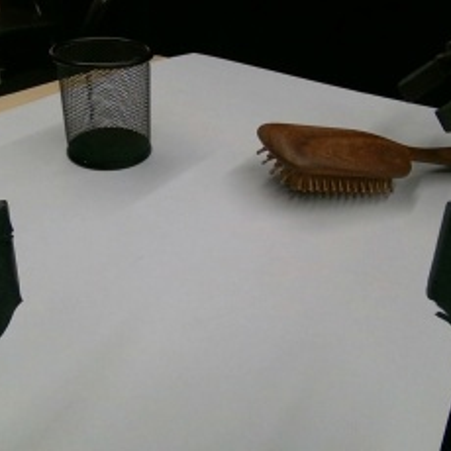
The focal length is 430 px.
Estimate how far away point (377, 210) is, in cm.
36.2
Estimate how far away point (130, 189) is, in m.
0.370
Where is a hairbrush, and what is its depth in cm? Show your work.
Position in the image: (334, 151)
Opposite edges: (369, 194), (374, 136)
Size in pixels = √((374 - 369)² + (194 - 136)²) = 58 px
Actual size ≈ 5.1 cm
Distance = focal length × actual size / size in pixels = 430 × 5.1 / 58 = 37.8 cm
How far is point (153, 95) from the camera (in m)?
0.561
